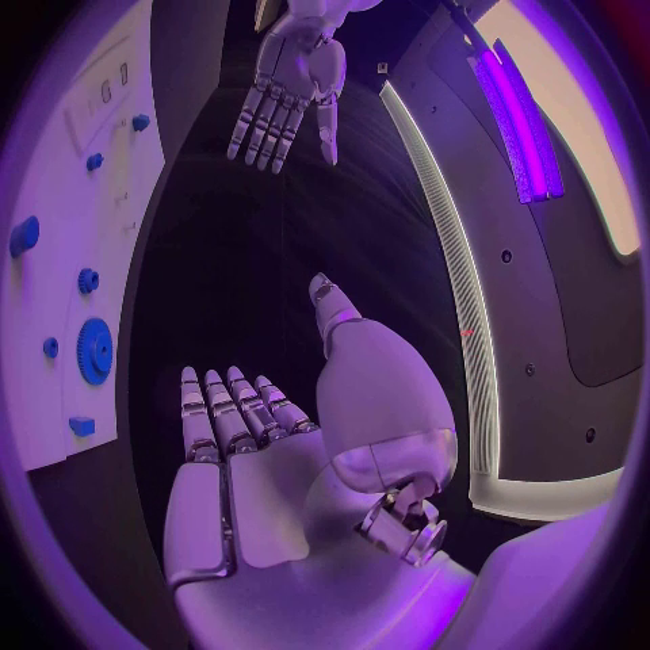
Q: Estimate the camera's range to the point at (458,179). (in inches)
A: 40.1
